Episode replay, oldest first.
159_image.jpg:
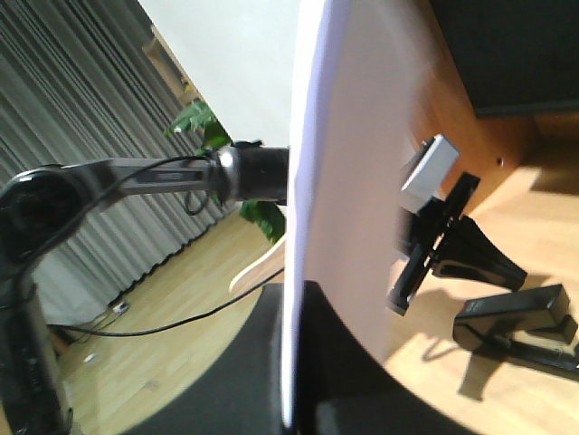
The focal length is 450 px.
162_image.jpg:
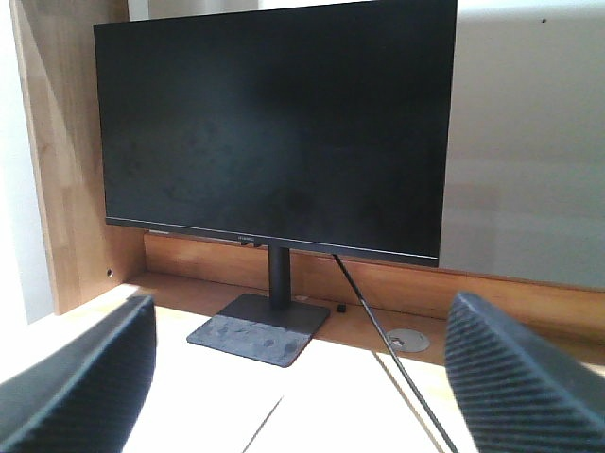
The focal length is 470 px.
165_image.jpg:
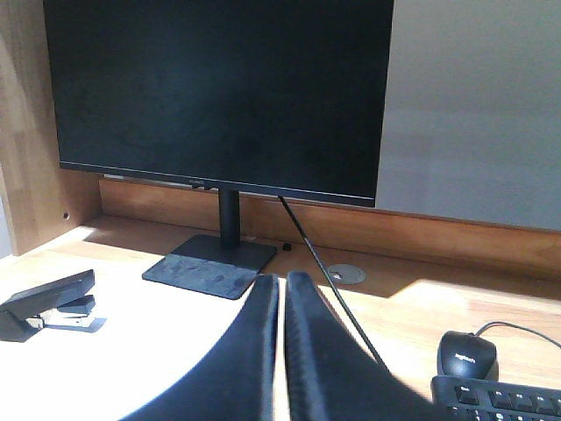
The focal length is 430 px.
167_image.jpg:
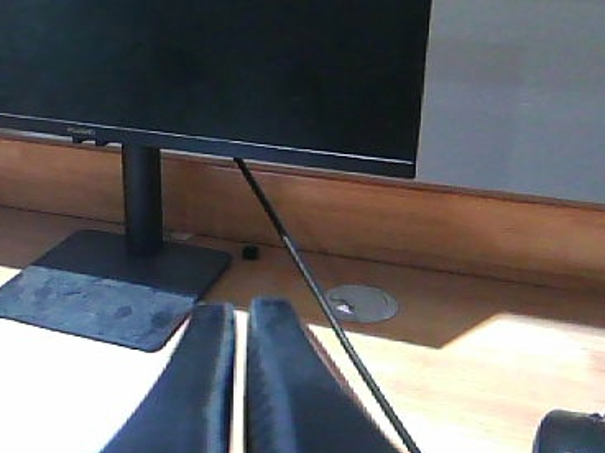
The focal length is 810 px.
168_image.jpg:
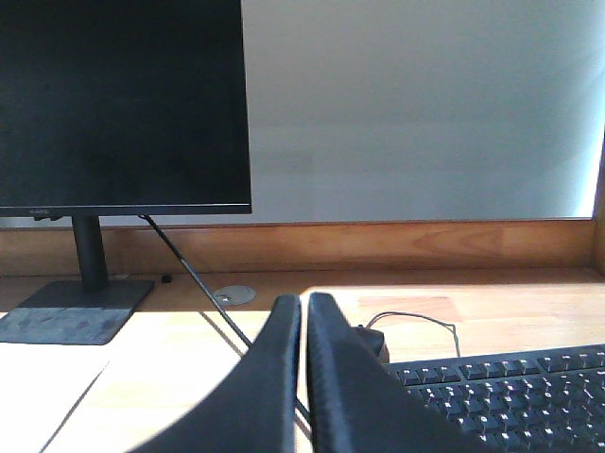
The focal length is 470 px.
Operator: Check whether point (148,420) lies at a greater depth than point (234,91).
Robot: No
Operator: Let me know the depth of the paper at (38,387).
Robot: 50.2 cm
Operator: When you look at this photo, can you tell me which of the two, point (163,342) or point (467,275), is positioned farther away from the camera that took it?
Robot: Point (467,275)
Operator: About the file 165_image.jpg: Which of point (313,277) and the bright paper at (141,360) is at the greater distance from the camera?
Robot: Point (313,277)
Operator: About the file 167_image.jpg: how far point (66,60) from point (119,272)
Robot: 21.2 cm
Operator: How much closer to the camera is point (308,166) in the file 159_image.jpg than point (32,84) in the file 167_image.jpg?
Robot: 54.6 cm
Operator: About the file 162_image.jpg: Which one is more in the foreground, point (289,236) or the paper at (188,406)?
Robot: The paper at (188,406)
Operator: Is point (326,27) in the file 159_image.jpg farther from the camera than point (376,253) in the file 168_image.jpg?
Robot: No
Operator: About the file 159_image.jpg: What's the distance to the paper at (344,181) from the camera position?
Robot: 12.4 cm
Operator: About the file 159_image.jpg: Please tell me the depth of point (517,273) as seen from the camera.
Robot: 40.3 cm
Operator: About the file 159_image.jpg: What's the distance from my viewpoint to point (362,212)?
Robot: 14.3 cm
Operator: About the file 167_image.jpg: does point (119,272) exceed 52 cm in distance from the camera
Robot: Yes
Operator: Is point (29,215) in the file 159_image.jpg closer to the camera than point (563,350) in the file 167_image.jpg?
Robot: Yes
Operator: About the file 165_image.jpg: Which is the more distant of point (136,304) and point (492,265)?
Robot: Point (492,265)
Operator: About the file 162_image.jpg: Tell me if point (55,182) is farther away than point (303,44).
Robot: Yes
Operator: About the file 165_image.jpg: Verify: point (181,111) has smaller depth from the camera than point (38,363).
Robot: No
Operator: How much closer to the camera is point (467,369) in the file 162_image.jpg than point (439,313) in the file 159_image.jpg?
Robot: 47.6 cm
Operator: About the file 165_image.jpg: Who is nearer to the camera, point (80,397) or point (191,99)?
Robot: Point (80,397)
